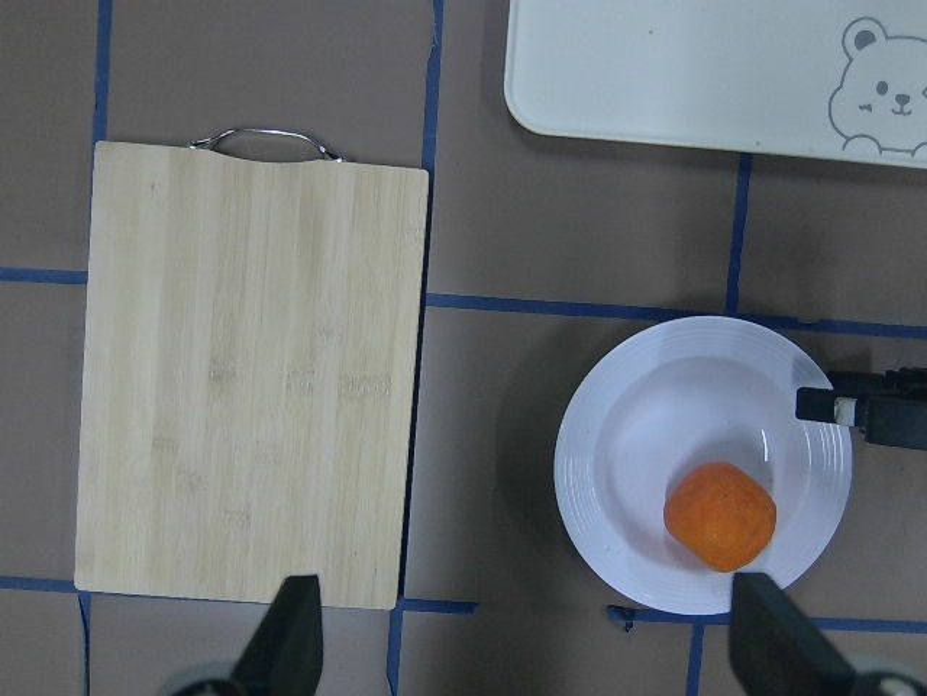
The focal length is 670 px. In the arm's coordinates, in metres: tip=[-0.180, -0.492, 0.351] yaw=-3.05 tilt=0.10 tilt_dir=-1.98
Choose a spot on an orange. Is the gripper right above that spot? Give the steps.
Orange: pixel (719, 511)
Going straight down, the gripper lands at: (465, 413)
Offset right in the picture ≈ 0.171 m
Offset up in the picture ≈ -0.064 m
Picture right, in the arm's axes = (cos(yaw), sin(yaw)) = (cos(-3.05), sin(-3.05)) = (-0.996, -0.091)
Picture up, in the arm's axes = (-sin(yaw), cos(yaw)) = (0.091, -0.996)
Move = offset right × picture right + offset up × picture up = 0.171 × (-0.996, -0.091) + (-0.064) × (0.091, -0.996) = (-0.176, 0.048) m
Target = tip + move = (-0.180, -0.492) + (-0.176, 0.048) = (-0.356, -0.444) m
Length of the move = √((-0.176)² + 0.048²) = 0.182 m
Lined up (within 0.02 m)? 0.182 ≥ 0.02, so no
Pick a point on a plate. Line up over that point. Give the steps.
Plate: pixel (697, 390)
Going straight down, the gripper lands at: (465, 413)
Offset right in the picture ≈ 0.177 m
Offset up in the picture ≈ 0.015 m
Picture right, in the arm's axes = (cos(yaw), sin(yaw)) = (cos(-3.05), sin(-3.05)) = (-0.996, -0.091)
Picture up, in the arm's axes = (-sin(yaw), cos(yaw)) = (0.091, -0.996)
Move = offset right × picture right + offset up × picture up = 0.177 × (-0.996, -0.091) + 0.015 × (0.091, -0.996) = (-0.175, -0.031) m
Target = tip + move = (-0.180, -0.492) + (-0.175, -0.031) = (-0.355, -0.523) m
Length of the move = √((-0.175)² + (-0.031)²) = 0.178 m
Lined up already (within 0.02 m)? 0.178 ≥ 0.02, so no
